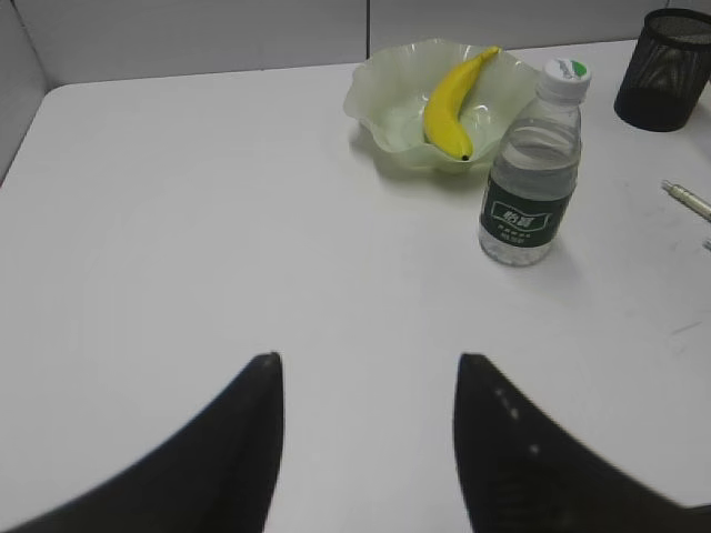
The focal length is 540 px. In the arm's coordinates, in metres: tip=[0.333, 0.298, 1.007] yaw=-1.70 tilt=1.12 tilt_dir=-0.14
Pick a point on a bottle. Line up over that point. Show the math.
Bottle: pixel (532, 189)
Spot straight below the gripper: below the image
Error right in the image ≈ 0.130 m
Error up in the image ≈ 0.247 m
Image right, in the arm's axes = (cos(yaw), sin(yaw)) = (cos(-1.70), sin(-1.70)) = (-0.129, -0.992)
Image up, in the arm's axes = (-sin(yaw), cos(yaw)) = (0.992, -0.129)
Move = error right · image right + error up · image up = 0.130 · (-0.129, -0.992) + 0.247 · (0.992, -0.129) = (0.228, -0.161) m
New position = tip + move = (0.333, 0.298) + (0.228, -0.161) = (0.561, 0.137) m
Distance to move = √(0.228² + (-0.161)²) = 0.279 m
Lined up before the move (within 0.02 m)? 0.279 ≥ 0.02, so no
